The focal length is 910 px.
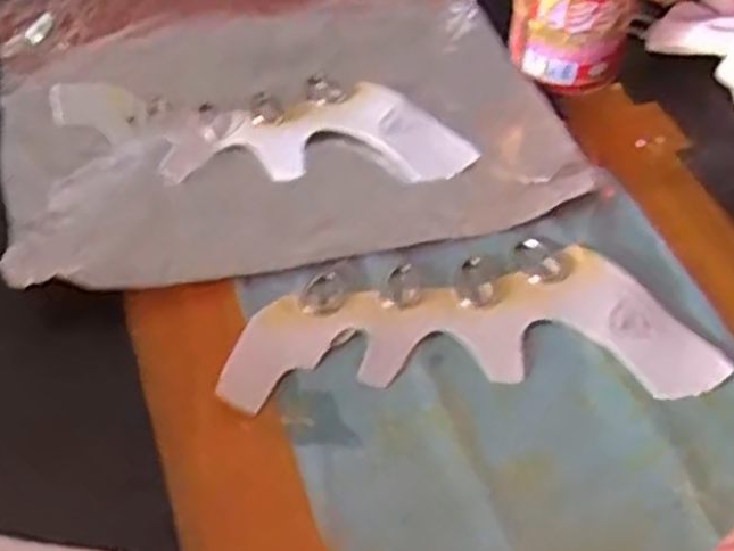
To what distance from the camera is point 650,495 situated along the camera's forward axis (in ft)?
1.20

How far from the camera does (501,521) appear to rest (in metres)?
0.35

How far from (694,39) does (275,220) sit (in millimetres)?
277

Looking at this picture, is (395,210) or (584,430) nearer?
(584,430)

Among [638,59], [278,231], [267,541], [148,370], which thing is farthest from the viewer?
[638,59]

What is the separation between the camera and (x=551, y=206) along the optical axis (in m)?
0.47

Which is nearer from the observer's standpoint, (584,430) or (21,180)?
(584,430)

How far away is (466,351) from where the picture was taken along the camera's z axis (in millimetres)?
412

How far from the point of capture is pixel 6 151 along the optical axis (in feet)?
1.60

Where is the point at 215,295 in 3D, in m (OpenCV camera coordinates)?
(-0.070, 0.009, 0.427)

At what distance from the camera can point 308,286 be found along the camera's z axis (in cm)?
43.4

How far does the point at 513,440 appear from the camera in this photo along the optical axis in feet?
1.25

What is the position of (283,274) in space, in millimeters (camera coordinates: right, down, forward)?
(-40, 0, 440)

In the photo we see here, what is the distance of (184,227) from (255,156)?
61mm

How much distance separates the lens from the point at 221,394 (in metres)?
0.39

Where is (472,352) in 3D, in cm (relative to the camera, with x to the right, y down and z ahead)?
(4.8, 3.5, 41.2)

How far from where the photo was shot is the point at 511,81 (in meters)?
0.54

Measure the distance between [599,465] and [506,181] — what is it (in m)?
0.18

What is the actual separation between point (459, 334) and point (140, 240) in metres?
0.16

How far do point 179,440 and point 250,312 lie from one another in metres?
0.07

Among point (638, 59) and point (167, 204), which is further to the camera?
point (638, 59)

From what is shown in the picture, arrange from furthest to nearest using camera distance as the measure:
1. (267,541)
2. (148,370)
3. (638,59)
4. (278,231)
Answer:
(638,59) > (278,231) > (148,370) > (267,541)

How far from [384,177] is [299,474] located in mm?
181
